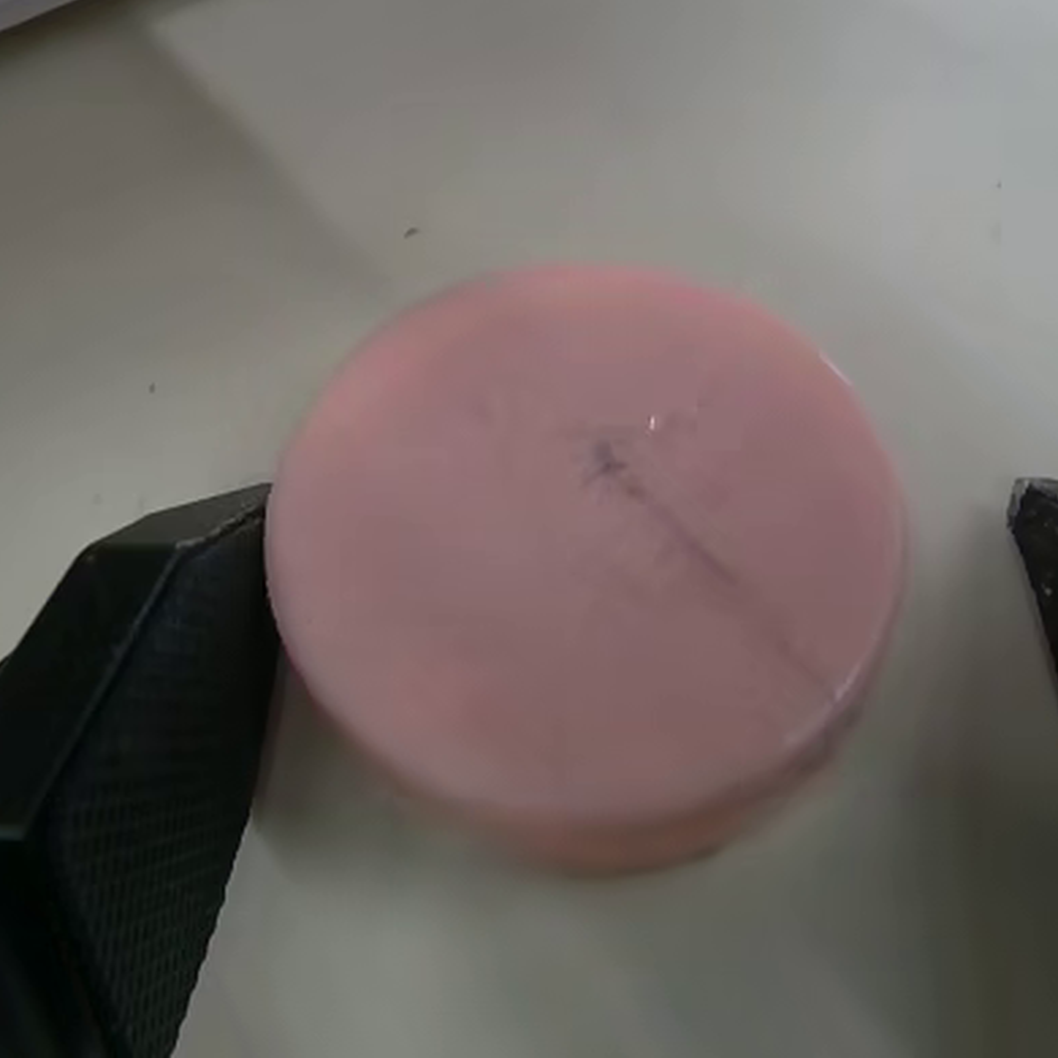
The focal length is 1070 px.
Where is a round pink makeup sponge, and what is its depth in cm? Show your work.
Position in the image: (587, 530)
Edge pixels: (314, 410), (862, 692)
Apparent size = sqrt((862 - 314)^2 + (692 - 410)^2) = 616 px
Actual size ≈ 5.0 cm
Distance from the camera = focal length * actual size / apparent size = 1070 * 5.0 / 616 = 8.7 cm
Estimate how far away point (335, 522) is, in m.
0.09
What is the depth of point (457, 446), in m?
0.09
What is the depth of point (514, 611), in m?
0.08
